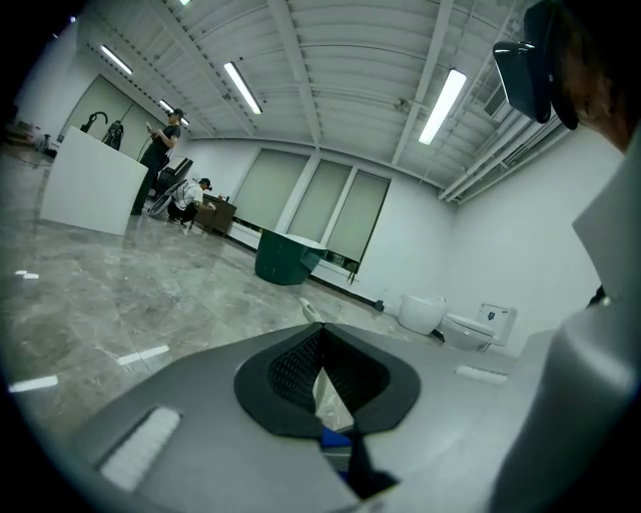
The spot at pixel (402, 330) or the spot at pixel (379, 212): which one is farther away from the camera?
The spot at pixel (379, 212).
From this vantage point, how far off is the spot at pixel (326, 314) in m?
1.33 metres.
How far away from the viewer does the spot at pixel (452, 202) sit in m?
2.54 metres.
distance the spot at pixel (452, 202) and the spot at pixel (319, 265)
[m]
3.10 metres.
